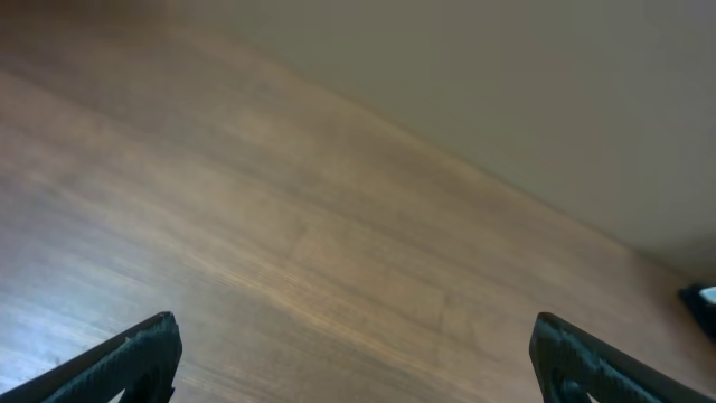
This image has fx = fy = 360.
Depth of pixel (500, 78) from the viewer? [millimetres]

503 millimetres.

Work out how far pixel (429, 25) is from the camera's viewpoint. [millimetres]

482 millimetres.

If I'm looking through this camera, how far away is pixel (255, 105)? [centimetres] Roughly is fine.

49 centimetres.

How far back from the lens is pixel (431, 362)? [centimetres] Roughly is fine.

33 centimetres.

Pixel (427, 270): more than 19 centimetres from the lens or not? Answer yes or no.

Yes.

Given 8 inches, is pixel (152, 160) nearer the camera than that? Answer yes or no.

No.

